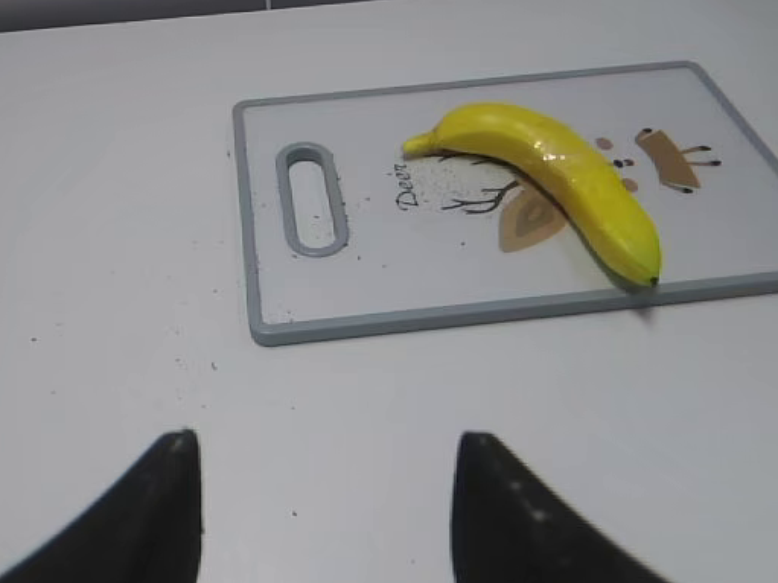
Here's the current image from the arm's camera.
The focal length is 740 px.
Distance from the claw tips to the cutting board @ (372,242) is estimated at thirty-six centimetres.
